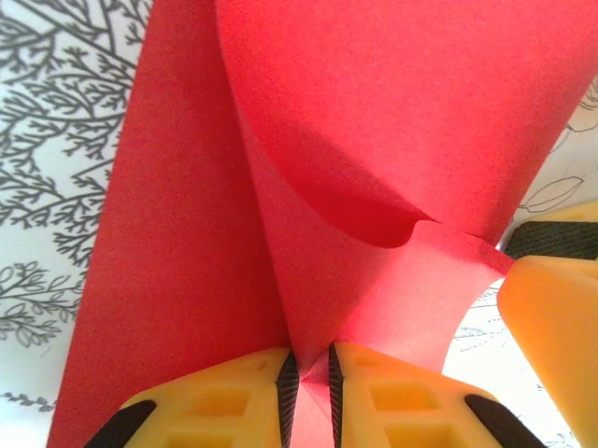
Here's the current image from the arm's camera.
- Need to know the nearer one: point column 444, row 339 or the paper at column 392, row 112.
Options: point column 444, row 339 | the paper at column 392, row 112
- the paper at column 392, row 112
- depth from camera for point column 535, row 258
Options: 38 mm | 165 mm | 80 mm
- 80 mm
- Estimate the distance from the camera to point column 328, row 54.
Options: 65 mm | 92 mm | 132 mm | 45 mm
- 65 mm
- Distance from camera to point column 248, row 308: does it exceed 40 mm?
Options: No | Yes
- Yes
- Distance of point column 171, row 167 from the lens?
Options: 64 mm | 33 mm
- 64 mm
- Any idea how far point column 535, row 258 is from the paper at column 392, row 112?
Options: 31 mm | 45 mm | 21 mm | 66 mm
- 45 mm
